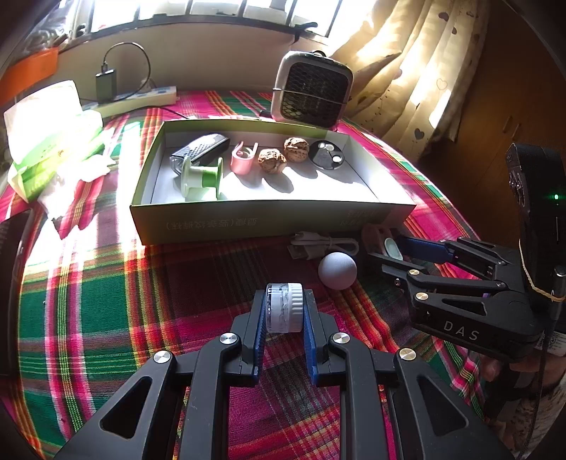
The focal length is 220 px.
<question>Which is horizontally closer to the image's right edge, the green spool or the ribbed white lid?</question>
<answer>The ribbed white lid</answer>
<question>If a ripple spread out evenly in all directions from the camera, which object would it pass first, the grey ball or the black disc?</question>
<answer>The grey ball</answer>
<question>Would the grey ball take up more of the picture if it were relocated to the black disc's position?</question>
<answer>No</answer>
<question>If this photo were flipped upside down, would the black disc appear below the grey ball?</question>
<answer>Yes</answer>
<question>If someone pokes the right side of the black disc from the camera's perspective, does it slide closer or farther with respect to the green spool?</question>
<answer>Closer</answer>
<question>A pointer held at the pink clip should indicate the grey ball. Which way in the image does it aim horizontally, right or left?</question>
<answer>Right</answer>
